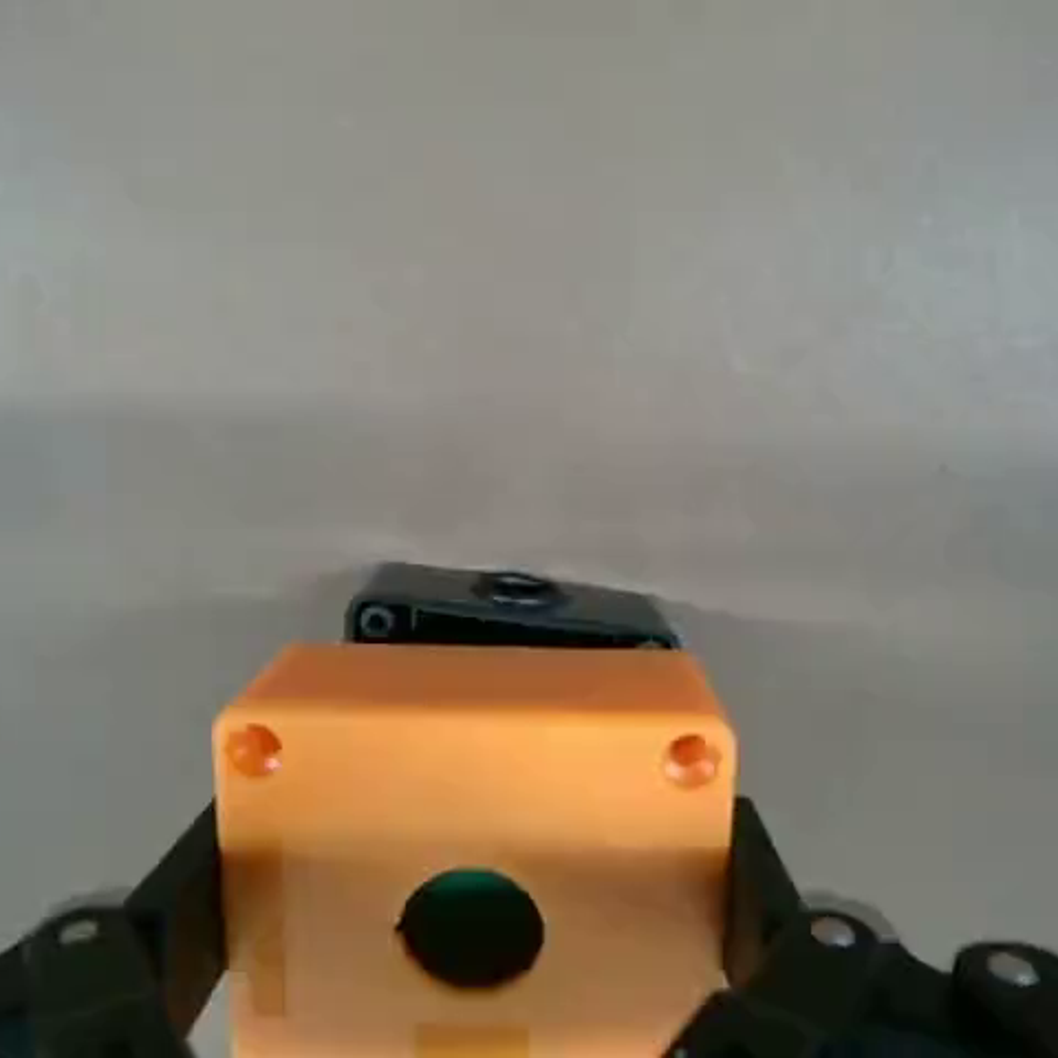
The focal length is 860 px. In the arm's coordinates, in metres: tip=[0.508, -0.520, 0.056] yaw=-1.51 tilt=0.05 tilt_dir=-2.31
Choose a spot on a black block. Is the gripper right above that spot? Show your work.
Black block: pixel (510, 607)
Going straight down, the gripper lands at: (487, 818)
Gap right in the image ≈ 0.004 m
Gap up in the image ≈ 0.032 m
Image right, in the arm's axes = (cos(yaw), sin(yaw)) = (cos(-1.51), sin(-1.51)) = (0.061, -0.998)
Image up, in the arm's axes = (-sin(yaw), cos(yaw)) = (0.998, 0.061)
Move = gap right × image right + gap up × image up = 0.004 × (0.061, -0.998) + 0.032 × (0.998, 0.061) = (0.032, -0.002) m
Goal = tip + move = (0.508, -0.520) + (0.032, -0.002) = (0.540, -0.522) m
Distance to move = √(0.032² + (-0.002)²) = 0.032 m
Lined up (within 0.02 m)? 0.032 ≥ 0.02, so no
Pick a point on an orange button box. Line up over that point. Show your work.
Orange button box: pixel (474, 805)
Going straight down, the gripper lands at: (487, 818)
Gap right in the image ≈ -0.001 m
Gap up in the image ≈ 0.016 m
Image right, in the arm's axes = (cos(yaw), sin(yaw)) = (cos(-1.51), sin(-1.51)) = (0.061, -0.998)
Image up, in the arm's axes = (-sin(yaw), cos(yaw)) = (0.998, 0.061)
Move = gap right × image right + gap up × image up = -0.001 × (0.061, -0.998) + 0.016 × (0.998, 0.061) = (0.016, 0.002) m
Goal = tip + move = (0.508, -0.520) + (0.016, 0.002) = (0.524, -0.518) m
Distance to move = √(0.016² + 0.002²) = 0.016 m
Lined up before moving (within 0.02 m)? 0.016 < 0.02, so yes
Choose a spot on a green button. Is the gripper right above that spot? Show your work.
Green button: pixel (468, 929)
Going straight down, the gripper lands at: (487, 818)
Gap right in the image ≈ -0.002 m
Gap up in the image ≈ -0.005 m
Image right, in the arm's axes = (cos(yaw), sin(yaw)) = (cos(-1.51), sin(-1.51)) = (0.061, -0.998)
Image up, in the arm's axes = (-sin(yaw), cos(yaw)) = (0.998, 0.061)
Move = gap right × image right + gap up × image up = -0.002 × (0.061, -0.998) + (-0.005) × (0.998, 0.061) = (-0.005, 0.002) m
Goal = tip + move = (0.508, -0.520) + (-0.005, 0.002) = (0.503, -0.518) m
Distance to move = √((-0.005)² + 0.002²) = 0.005 m
Lined up (within 0.02 m)? 0.005 < 0.02, so yes
